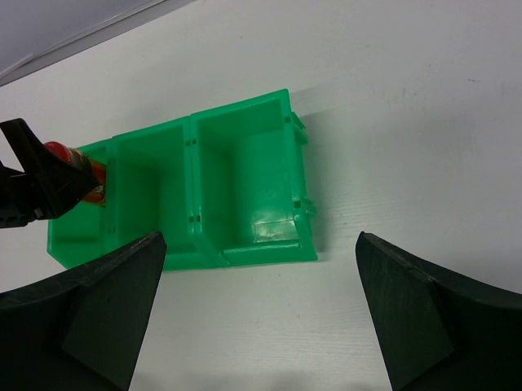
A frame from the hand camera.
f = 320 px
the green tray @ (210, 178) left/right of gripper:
Left
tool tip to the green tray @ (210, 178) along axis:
18 cm
